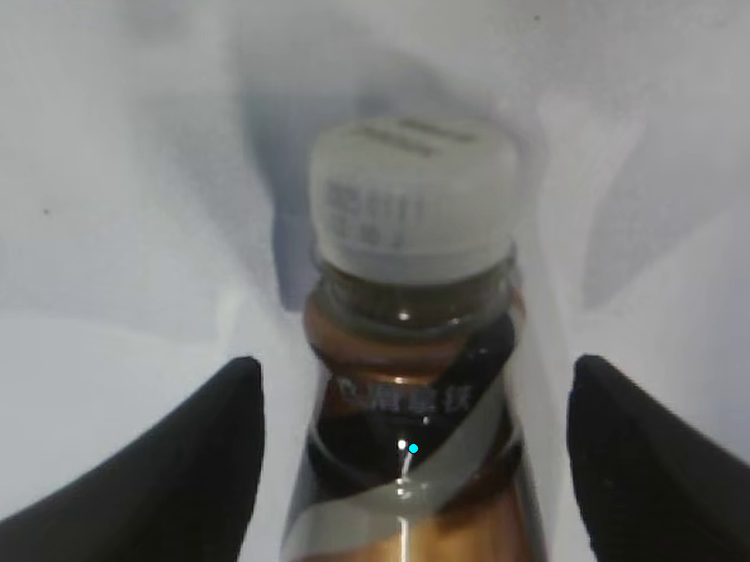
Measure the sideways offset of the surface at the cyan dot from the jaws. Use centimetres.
left: 0.1 centimetres
